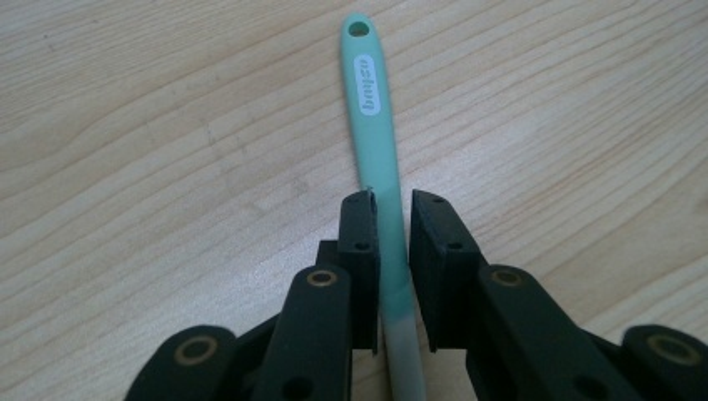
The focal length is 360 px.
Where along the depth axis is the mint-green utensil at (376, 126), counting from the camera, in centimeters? ~11.4 centimeters
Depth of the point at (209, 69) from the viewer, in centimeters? ~13.6 centimeters
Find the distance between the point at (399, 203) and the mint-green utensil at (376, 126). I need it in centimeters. ~2.9 centimeters
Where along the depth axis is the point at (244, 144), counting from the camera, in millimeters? ~127 millimeters
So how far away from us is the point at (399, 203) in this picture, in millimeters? ~100 millimeters
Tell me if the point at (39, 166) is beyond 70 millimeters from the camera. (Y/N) Y
